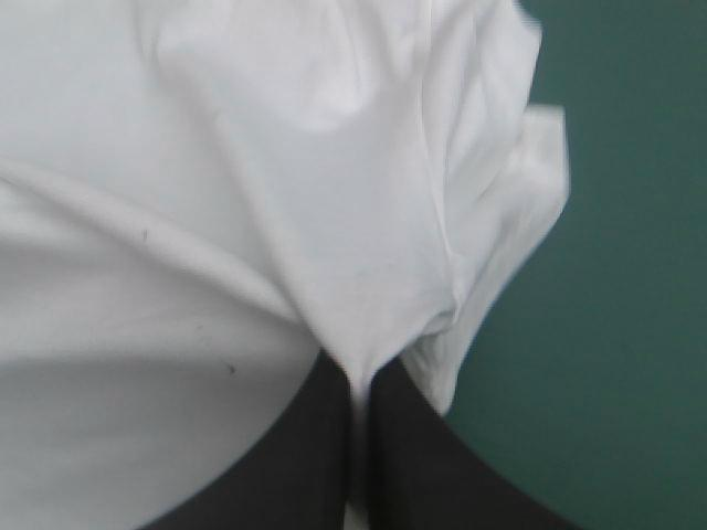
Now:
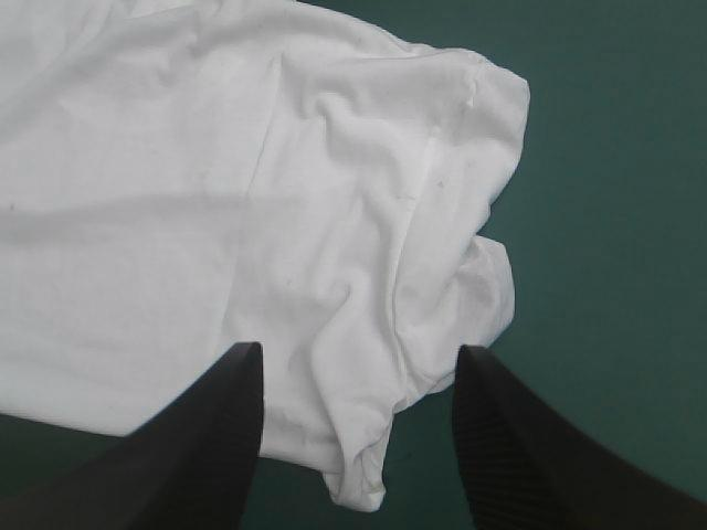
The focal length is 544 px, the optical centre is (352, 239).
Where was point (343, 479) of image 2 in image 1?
out of view
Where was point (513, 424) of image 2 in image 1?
on the gripper
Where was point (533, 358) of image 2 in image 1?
out of view
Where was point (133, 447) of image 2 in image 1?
on the gripper
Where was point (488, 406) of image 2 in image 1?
on the gripper
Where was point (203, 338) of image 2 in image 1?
out of view
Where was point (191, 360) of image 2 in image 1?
out of view
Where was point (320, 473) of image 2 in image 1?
out of view
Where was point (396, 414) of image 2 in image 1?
out of view
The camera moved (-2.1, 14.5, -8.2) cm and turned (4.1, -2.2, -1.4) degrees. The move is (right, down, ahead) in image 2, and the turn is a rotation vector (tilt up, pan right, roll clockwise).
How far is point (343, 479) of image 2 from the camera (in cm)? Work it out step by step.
Same point in image 1: out of view, so can't triangulate
Depth by eye: about 33.8 cm
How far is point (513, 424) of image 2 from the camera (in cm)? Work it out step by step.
Same point in image 1: it moves with the camera, so can't triangulate
Depth by eye: about 8.6 cm
